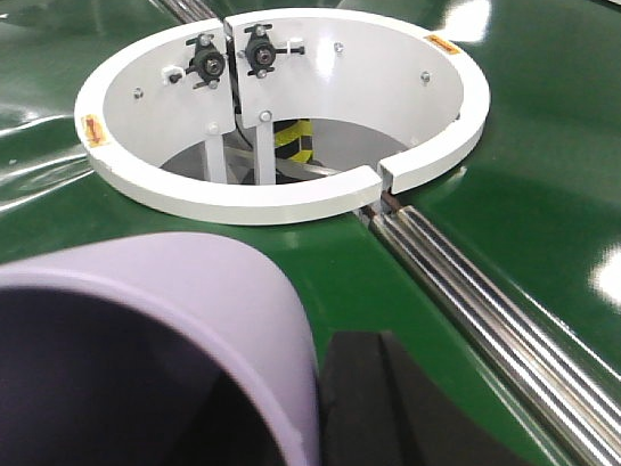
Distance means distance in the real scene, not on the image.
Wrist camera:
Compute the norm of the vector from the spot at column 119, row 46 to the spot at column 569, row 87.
0.809 m
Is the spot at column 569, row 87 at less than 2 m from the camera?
Yes
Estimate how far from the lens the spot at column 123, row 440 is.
0.167 m
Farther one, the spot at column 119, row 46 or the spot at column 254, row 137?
The spot at column 254, row 137
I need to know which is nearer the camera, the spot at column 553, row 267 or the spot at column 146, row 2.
The spot at column 553, row 267
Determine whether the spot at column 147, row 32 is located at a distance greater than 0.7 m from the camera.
Yes
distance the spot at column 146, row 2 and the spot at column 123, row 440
1.214 m
